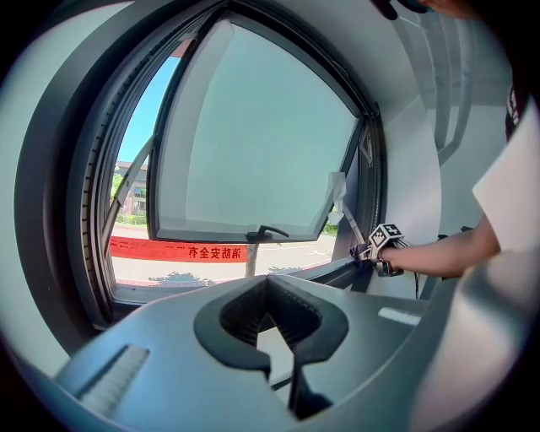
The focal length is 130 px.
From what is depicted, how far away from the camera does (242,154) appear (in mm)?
388

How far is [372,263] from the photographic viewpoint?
374mm

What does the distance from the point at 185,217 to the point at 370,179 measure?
807mm

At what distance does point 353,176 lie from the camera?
60.3 centimetres

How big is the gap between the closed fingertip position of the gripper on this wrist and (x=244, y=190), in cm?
37.5

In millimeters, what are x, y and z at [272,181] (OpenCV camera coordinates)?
(16, -130, 481)

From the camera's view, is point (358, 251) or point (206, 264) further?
point (206, 264)

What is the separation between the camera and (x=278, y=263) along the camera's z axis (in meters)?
4.000

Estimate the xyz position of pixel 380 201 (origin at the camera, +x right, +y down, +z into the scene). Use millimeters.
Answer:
(525, -66, 481)

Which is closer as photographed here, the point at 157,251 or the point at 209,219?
the point at 209,219

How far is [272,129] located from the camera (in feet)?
1.290

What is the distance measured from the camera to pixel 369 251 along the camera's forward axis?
15.29 inches

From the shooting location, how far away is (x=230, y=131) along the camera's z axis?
1.111 feet

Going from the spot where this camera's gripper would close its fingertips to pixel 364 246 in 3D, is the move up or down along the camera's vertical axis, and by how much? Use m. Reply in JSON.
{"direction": "down", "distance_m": 0.078}

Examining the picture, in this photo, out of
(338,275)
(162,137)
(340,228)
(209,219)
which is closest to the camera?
(162,137)

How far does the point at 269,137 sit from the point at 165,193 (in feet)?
1.260

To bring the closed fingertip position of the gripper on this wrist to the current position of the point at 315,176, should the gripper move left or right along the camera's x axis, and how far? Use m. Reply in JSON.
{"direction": "right", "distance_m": 0.213}

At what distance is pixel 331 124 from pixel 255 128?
389 mm

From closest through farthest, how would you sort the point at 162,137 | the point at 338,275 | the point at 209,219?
1. the point at 162,137
2. the point at 338,275
3. the point at 209,219

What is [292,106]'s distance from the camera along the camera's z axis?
384mm

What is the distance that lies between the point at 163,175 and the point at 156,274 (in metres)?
4.991

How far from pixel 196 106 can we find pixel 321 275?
59.1cm

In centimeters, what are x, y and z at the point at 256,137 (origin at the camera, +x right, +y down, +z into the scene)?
(-4.2, -25.7, 38.3)

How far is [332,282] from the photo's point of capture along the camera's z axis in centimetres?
33.0

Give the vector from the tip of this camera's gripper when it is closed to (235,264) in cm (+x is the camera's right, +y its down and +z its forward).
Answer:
(-118.7, 171.5, 421.6)

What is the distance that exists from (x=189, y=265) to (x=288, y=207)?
4.430m

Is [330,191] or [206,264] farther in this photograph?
[206,264]
